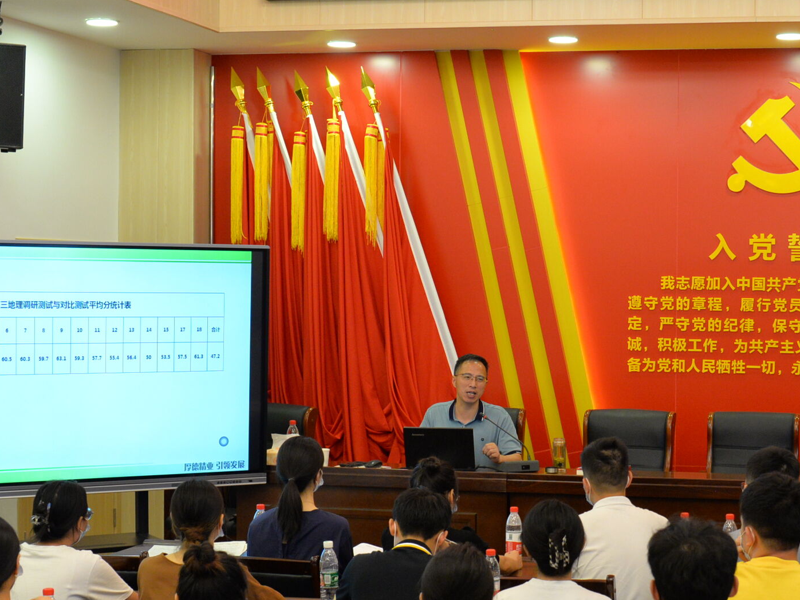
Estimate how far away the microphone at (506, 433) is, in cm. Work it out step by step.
Edges: (509, 407), (509, 457)
Physical size across the view ≈ 25.8 cm
Size in the image = 457 − 407 = 50 px
Focal length ≈ 1670 px
Distance = focal length × physical size ÷ size in the image = 1670 × 25.8 ÷ 50 = 861.7 cm
